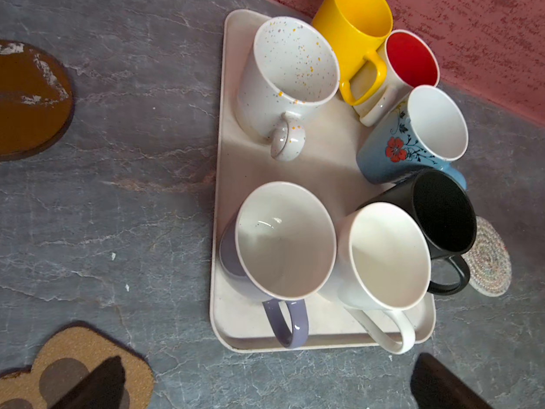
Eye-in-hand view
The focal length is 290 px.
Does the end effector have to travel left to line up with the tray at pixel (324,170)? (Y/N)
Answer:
N
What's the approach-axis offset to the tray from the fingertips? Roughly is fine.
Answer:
28 cm
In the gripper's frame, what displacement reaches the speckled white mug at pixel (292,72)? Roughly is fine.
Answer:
right 3 cm, up 6 cm and forward 30 cm
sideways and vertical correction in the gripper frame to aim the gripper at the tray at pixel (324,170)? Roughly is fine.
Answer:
right 8 cm and down 4 cm
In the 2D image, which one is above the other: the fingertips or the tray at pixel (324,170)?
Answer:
the tray at pixel (324,170)
